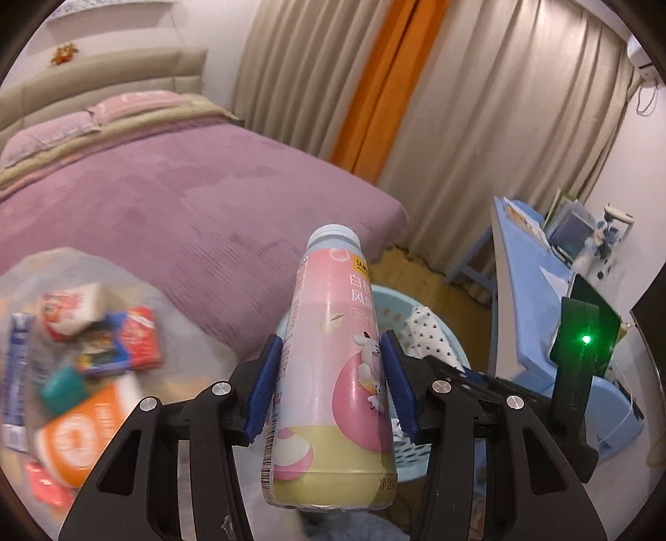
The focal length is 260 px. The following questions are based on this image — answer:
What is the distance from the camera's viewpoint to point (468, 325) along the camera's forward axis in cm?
153.7

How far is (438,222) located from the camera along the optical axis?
5.536 feet

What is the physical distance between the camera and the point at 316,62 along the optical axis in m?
1.447

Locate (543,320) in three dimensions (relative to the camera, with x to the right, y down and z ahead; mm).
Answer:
(461, 99, 421)

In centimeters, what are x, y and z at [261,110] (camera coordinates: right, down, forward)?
(-66.5, -150.7, 192.8)

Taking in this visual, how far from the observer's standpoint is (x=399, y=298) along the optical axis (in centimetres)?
37.7

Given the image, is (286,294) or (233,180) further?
(233,180)

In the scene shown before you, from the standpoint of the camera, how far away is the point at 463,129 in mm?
1304

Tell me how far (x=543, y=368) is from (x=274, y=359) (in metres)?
0.454

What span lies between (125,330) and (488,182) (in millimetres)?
1826

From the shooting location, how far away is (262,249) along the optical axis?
63.4 cm

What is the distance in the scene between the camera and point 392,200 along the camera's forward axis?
1192 millimetres

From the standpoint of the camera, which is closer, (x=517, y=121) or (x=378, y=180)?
(x=517, y=121)

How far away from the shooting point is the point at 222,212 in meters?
0.693

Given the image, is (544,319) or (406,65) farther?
(406,65)

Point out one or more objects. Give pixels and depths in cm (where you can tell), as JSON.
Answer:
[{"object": "pink drink bottle", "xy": [333, 374], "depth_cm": 9.3}, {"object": "basket", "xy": [386, 300], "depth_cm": 38.0}, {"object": "orange cup", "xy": [83, 433]}, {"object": "packet", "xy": [137, 338], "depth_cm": 17.2}]

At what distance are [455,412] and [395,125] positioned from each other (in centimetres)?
185.0

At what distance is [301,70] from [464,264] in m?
1.970
